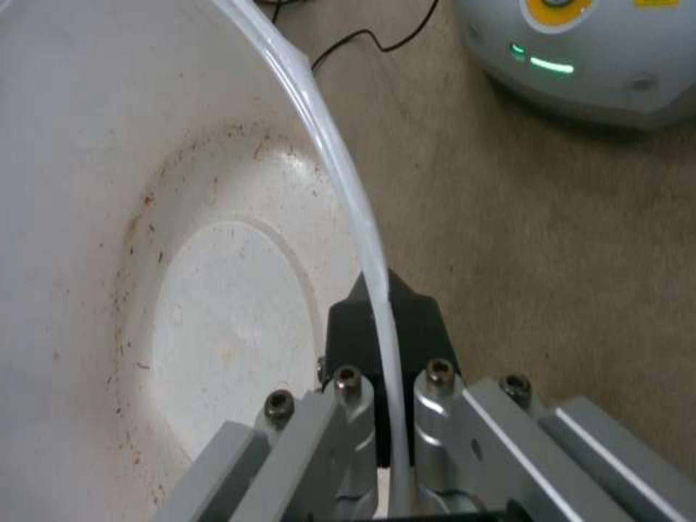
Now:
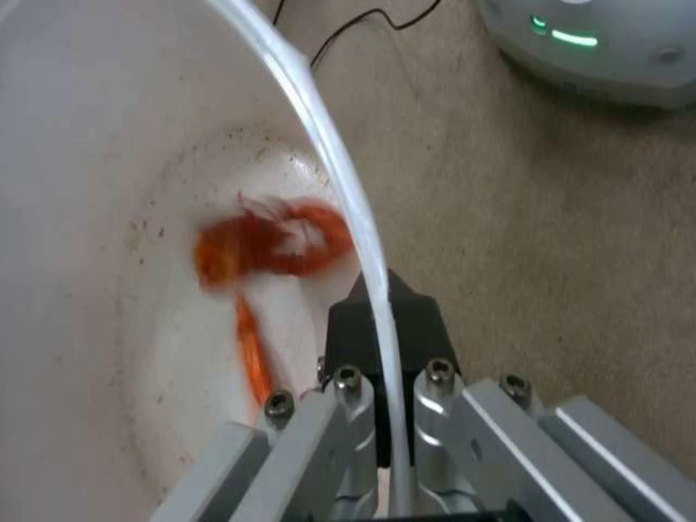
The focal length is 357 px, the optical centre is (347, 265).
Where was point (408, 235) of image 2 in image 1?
[398, 253]
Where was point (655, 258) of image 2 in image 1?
[637, 276]
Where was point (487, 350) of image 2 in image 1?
[476, 367]
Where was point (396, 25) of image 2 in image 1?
[383, 47]
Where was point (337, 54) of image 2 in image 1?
[327, 73]
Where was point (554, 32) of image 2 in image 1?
[532, 58]
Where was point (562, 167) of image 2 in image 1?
[546, 185]
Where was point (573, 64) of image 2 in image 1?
[553, 88]
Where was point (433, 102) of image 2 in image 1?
[421, 121]
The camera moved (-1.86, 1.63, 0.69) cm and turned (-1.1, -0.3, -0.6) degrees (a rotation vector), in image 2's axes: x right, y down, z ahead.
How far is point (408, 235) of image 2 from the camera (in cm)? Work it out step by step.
Match in image 1: (398, 253)
Lens distortion: small, but non-square pixels can throw off triangulation
Depth by eye ≈ 81.8 cm
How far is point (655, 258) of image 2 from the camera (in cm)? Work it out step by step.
Match in image 1: (637, 276)
Lens distortion: small
Without the rotation = (637, 276) rotated by (1.1, 0.3, 0.6) degrees = (640, 272)
Disparity in x = 640 - 655 = -15 px
Pixels from centre = 640 - 347 = 293 px
Depth = (focal length · move right - pixels from centre · move ahead) / disparity = (357 · (-1.86) - 293 · 0.69) / (-15) = (-664.02 - 202.17) / (-15) = -866.19 / (-15) = 57.7 cm
